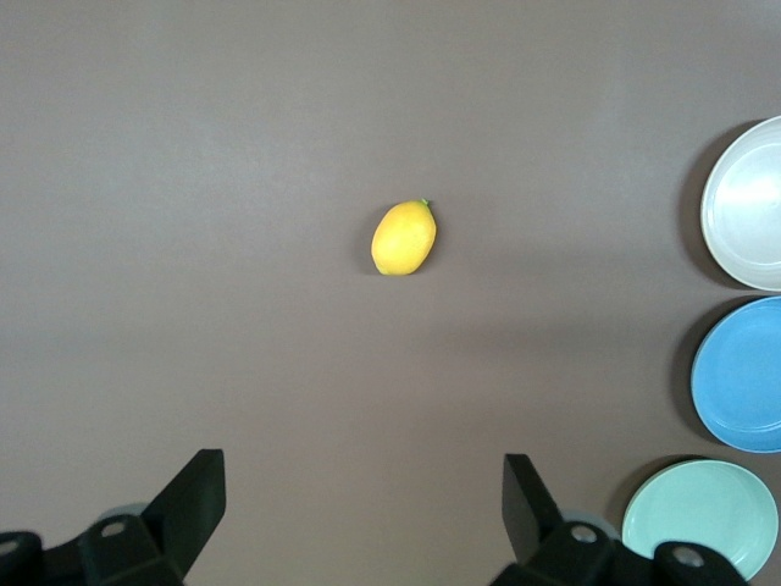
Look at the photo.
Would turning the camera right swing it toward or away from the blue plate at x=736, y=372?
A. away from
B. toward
B
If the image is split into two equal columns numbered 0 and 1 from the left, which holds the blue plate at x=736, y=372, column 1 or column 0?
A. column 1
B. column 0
A
